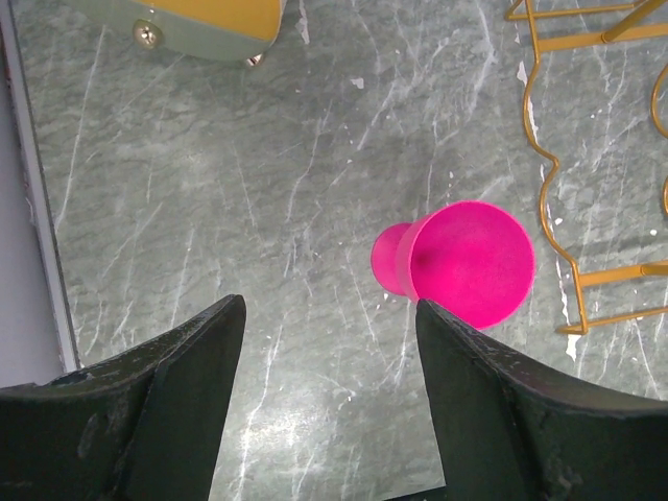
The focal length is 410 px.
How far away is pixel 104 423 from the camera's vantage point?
0.07 meters

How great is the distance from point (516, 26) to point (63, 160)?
0.49m

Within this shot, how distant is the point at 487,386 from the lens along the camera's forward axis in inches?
3.48

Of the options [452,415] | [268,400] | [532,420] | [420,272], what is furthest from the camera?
[268,400]

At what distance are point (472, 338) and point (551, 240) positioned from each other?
36.4 centimetres

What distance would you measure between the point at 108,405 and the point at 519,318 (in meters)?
0.44

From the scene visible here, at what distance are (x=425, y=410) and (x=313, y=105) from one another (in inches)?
13.23

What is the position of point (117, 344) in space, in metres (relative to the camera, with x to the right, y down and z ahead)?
(-0.213, 0.091, 0.401)

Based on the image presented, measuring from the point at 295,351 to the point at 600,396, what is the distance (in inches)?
14.37

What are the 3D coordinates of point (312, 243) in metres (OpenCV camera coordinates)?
(-0.021, -0.010, 0.416)

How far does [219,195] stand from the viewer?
0.41m

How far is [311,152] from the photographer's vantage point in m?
0.42

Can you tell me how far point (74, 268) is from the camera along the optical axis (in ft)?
1.30

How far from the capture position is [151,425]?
82 millimetres

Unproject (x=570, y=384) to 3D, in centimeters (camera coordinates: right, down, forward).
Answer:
(4.5, 2.5, 7.6)

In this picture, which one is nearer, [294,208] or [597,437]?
[597,437]

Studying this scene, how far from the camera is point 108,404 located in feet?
0.21

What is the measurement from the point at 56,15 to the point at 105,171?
0.521 feet

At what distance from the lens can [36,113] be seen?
1.292ft

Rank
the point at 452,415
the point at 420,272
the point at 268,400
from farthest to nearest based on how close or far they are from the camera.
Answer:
the point at 268,400 → the point at 420,272 → the point at 452,415

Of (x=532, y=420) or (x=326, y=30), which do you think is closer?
(x=532, y=420)

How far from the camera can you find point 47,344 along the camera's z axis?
0.40 meters

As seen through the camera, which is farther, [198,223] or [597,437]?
[198,223]
